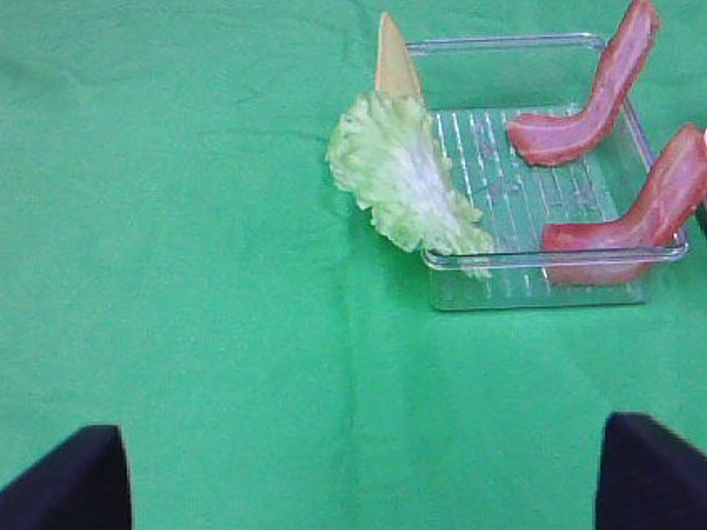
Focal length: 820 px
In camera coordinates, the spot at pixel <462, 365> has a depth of 42.6 cm.
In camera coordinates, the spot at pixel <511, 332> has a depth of 43.9 cm.
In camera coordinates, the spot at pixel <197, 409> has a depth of 41.1 cm.
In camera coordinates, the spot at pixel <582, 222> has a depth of 49.0 cm.
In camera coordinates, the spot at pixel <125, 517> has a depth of 11.9 cm.
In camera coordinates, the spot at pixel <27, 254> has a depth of 48.1 cm.
